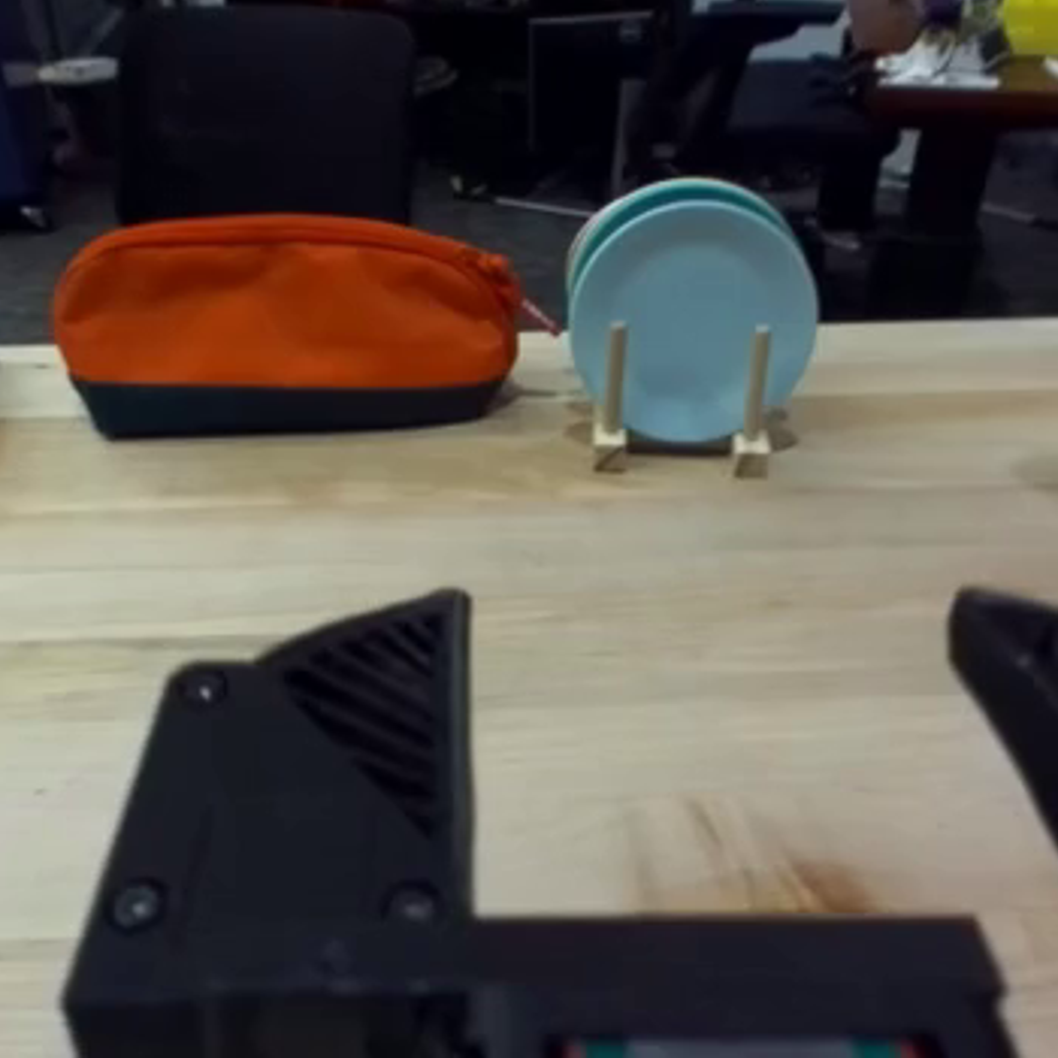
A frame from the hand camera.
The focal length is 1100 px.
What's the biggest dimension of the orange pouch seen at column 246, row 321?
23.4 cm.
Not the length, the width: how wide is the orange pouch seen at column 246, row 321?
10.7 cm.
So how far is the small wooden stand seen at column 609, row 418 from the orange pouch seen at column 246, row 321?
18.8 cm.
